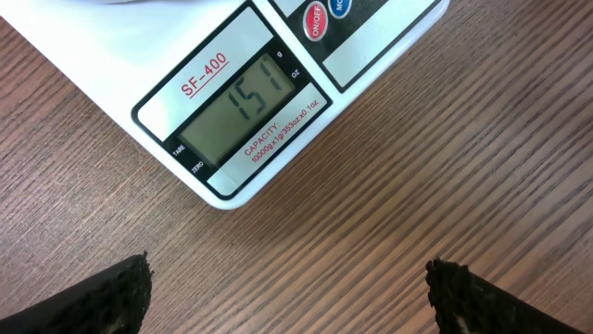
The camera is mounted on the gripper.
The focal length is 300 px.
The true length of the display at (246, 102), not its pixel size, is 2.0 in.
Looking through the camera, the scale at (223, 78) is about 4.9 in away.
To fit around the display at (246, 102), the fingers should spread 0.7 in.
